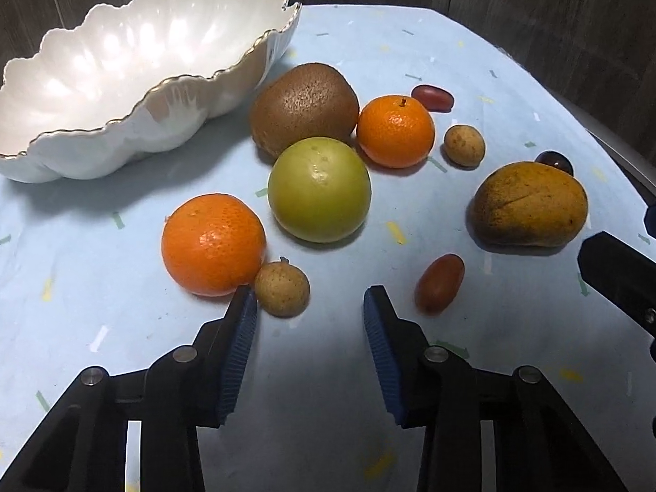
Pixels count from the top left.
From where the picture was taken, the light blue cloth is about 14.0 centimetres away.
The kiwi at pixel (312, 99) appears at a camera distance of 16.2 centimetres.
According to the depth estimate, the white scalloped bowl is 25.1 centimetres from the camera.
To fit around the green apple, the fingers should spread 4.6 centimetres.
